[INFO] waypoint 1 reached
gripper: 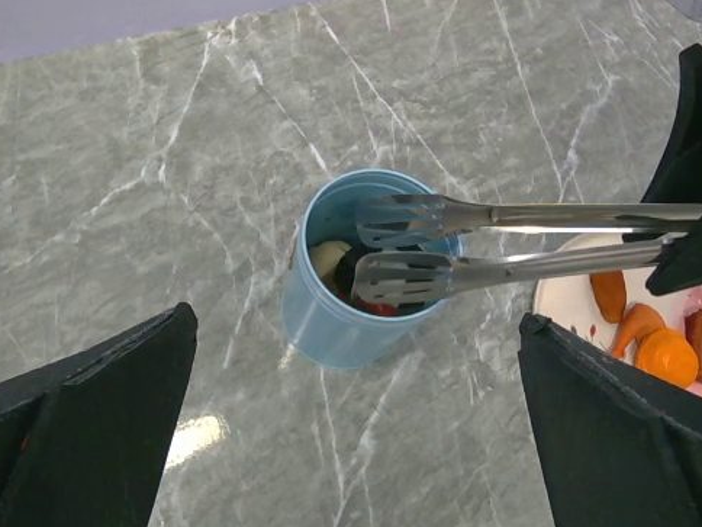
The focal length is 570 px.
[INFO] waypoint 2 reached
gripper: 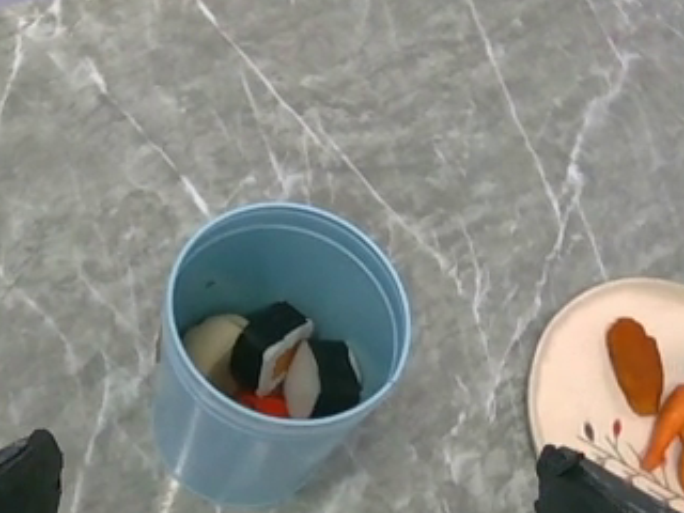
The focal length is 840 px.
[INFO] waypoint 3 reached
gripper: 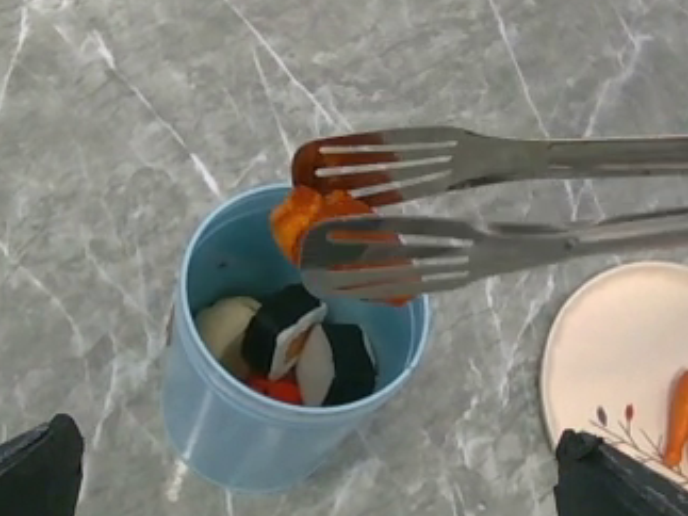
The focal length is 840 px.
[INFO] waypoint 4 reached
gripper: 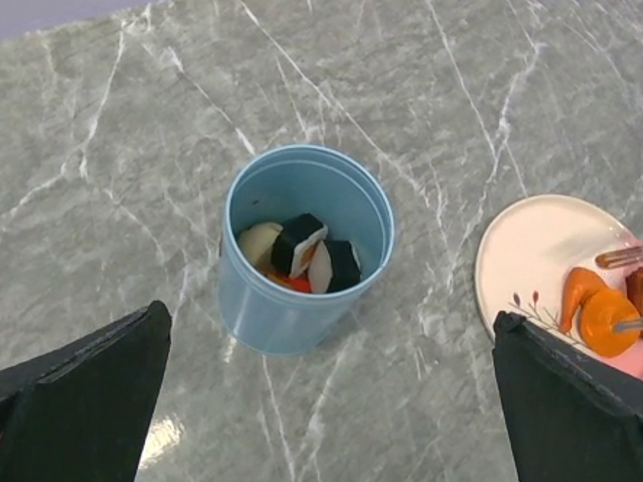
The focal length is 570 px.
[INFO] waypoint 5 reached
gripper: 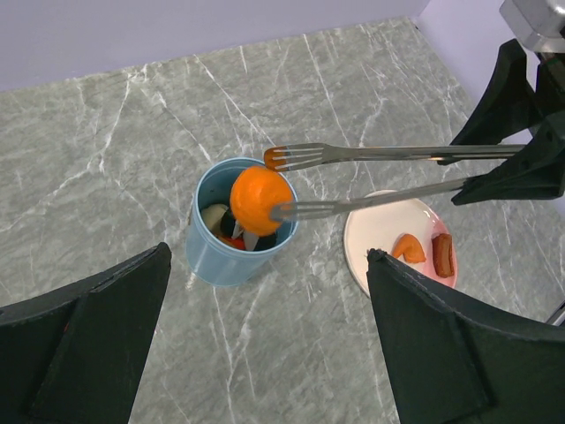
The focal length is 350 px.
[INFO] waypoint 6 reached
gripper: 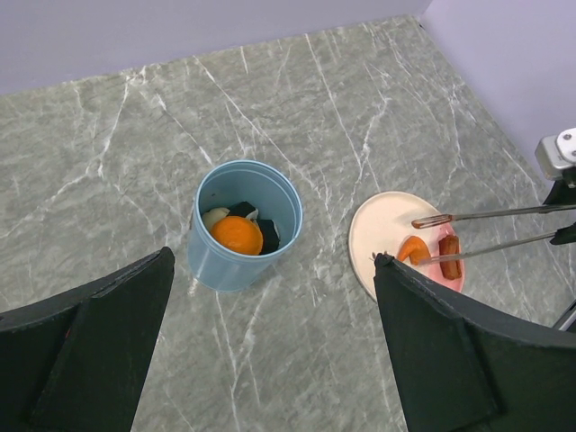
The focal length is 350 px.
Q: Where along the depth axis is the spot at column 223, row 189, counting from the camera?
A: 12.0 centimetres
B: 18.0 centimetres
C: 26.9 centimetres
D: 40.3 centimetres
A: D
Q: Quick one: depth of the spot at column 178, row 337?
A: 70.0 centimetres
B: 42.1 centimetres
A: B
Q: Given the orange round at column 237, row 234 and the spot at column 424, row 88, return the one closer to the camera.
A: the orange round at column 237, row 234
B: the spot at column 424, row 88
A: A
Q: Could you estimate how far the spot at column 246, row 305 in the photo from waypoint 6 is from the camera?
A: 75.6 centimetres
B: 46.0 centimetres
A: B
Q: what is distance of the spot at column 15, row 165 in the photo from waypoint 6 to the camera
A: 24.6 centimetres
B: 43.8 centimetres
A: B
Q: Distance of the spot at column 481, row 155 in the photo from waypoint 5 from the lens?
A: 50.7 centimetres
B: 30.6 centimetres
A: B
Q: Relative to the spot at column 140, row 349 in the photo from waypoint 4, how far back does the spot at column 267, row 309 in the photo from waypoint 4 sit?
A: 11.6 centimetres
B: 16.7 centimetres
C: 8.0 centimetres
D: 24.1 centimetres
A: D
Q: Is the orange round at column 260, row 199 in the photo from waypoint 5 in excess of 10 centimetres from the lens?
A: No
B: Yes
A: B
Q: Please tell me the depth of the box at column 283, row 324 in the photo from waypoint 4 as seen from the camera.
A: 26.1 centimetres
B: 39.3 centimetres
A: B
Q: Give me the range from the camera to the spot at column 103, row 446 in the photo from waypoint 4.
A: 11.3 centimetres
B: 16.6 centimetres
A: A
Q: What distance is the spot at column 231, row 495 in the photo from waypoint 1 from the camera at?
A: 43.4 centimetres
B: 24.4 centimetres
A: A
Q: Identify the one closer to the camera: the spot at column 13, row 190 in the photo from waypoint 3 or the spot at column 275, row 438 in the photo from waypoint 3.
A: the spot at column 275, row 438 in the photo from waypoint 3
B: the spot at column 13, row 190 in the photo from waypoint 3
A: A
